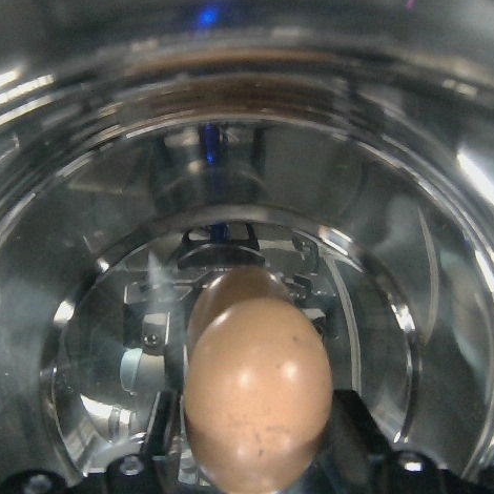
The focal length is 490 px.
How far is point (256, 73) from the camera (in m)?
0.17
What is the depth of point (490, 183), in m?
0.16
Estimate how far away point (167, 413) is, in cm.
14.0
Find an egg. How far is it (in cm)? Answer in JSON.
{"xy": [259, 384], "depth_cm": 11.7}
